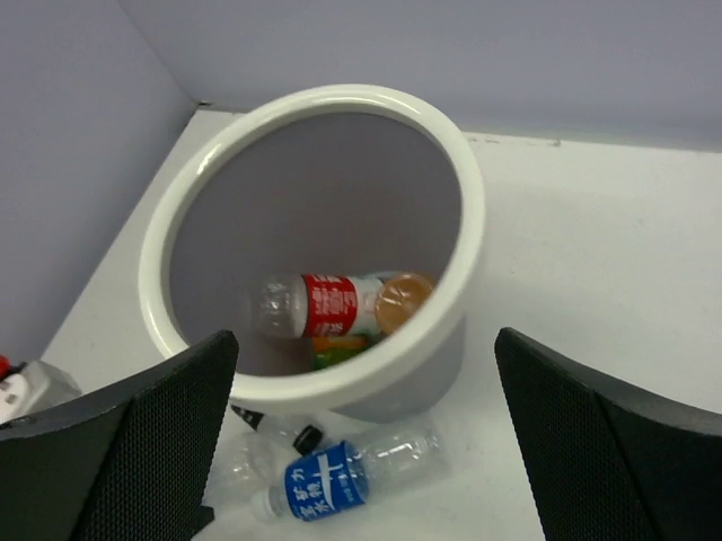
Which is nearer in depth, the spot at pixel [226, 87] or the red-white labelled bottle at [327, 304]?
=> red-white labelled bottle at [327, 304]
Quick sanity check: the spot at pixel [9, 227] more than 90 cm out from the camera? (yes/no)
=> No.
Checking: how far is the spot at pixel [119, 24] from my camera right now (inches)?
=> 28.4
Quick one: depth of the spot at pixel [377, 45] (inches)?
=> 24.4
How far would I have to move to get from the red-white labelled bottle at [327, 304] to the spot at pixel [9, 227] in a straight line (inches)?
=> 21.1
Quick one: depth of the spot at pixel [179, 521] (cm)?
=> 10.5
